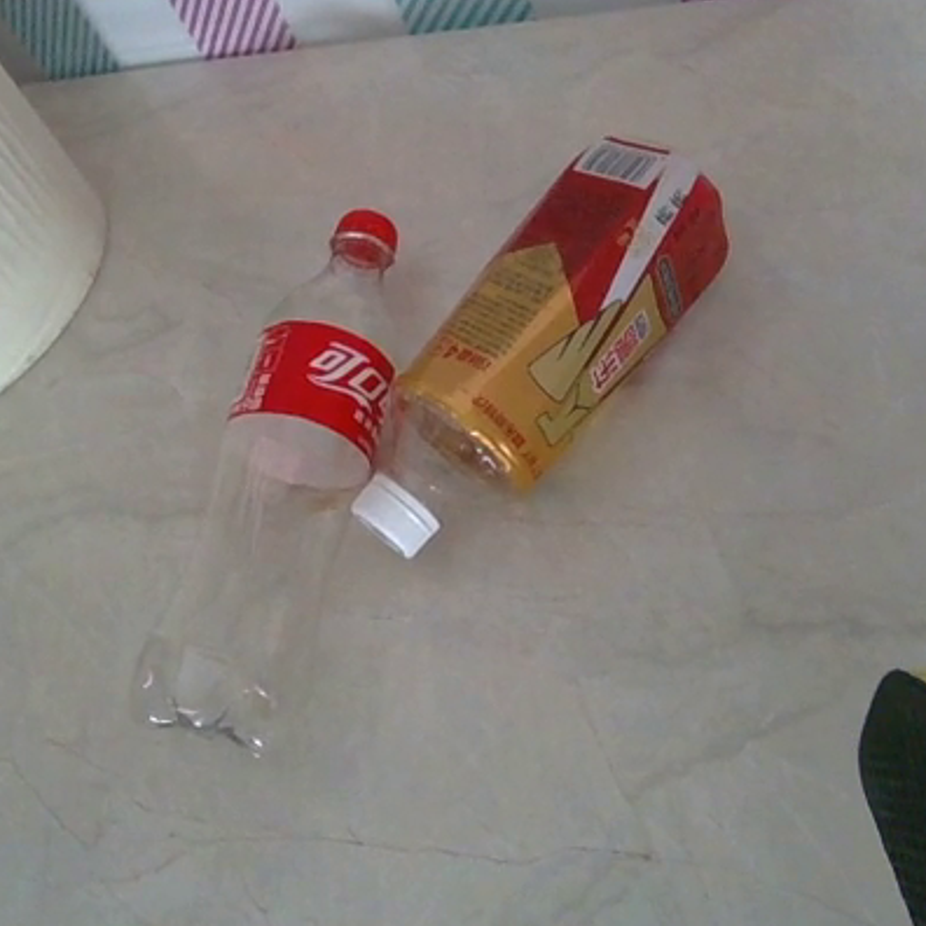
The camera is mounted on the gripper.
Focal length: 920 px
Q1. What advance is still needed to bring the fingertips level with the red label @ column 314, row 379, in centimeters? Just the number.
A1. 25.8

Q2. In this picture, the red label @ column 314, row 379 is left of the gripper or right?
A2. left

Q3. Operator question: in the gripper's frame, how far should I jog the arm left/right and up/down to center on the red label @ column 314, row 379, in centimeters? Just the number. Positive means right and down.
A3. (-3.4, 8.8)

